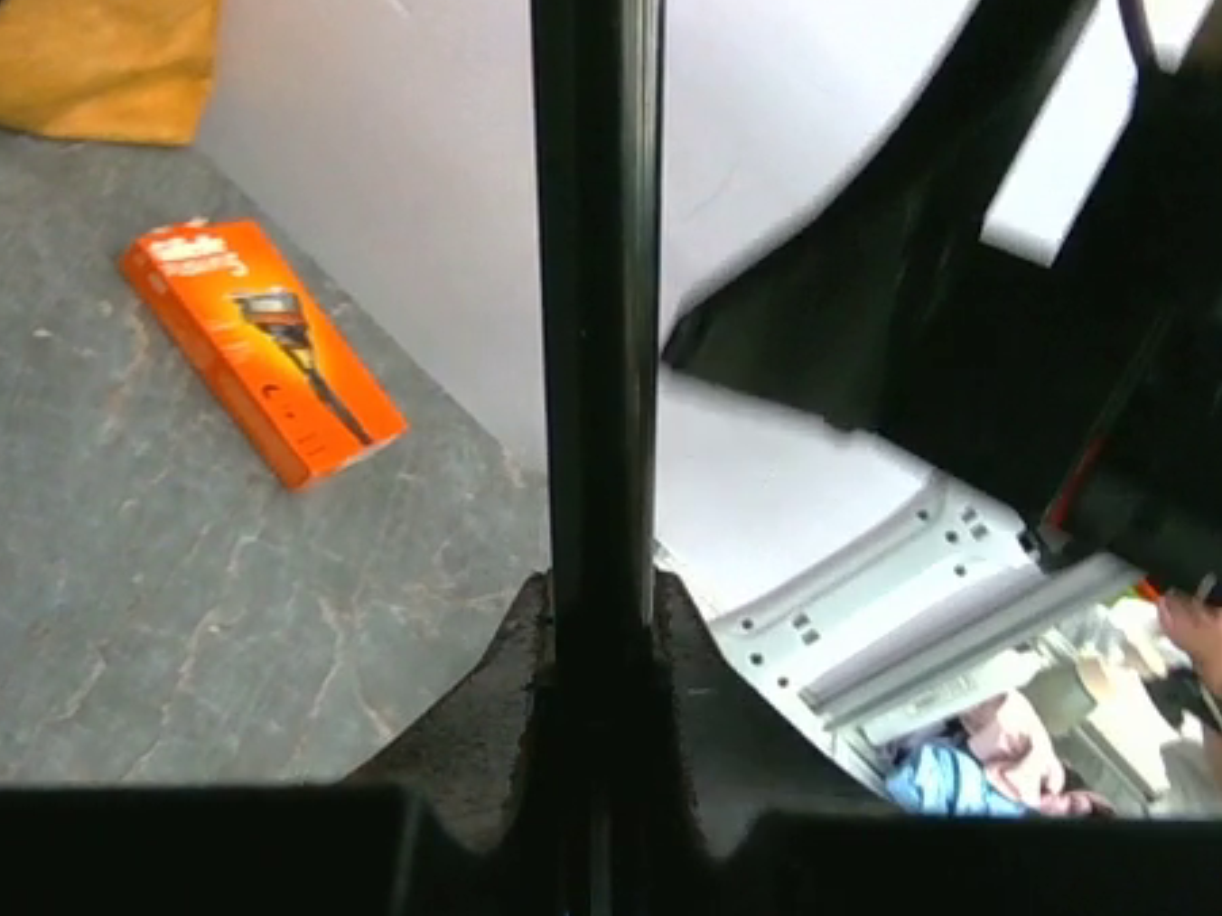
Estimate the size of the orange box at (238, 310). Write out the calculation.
Real span ≈ 18.3 cm
Endpoints: (173, 226), (353, 461)
Span in the image = √((353 − 173)² + (461 − 226)²) = 296 px
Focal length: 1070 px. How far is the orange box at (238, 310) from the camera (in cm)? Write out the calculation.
Depth = focal length × real span / span in the image = 1070 × 18.3 / 296 = 66.2 cm
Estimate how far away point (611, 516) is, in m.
0.10
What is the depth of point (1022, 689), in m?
0.99
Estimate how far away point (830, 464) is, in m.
0.84
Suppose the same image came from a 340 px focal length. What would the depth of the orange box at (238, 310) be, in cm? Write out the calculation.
Depth = focal length × real span / span in the image = 340 × 18.3 / 296 = 21.0 cm
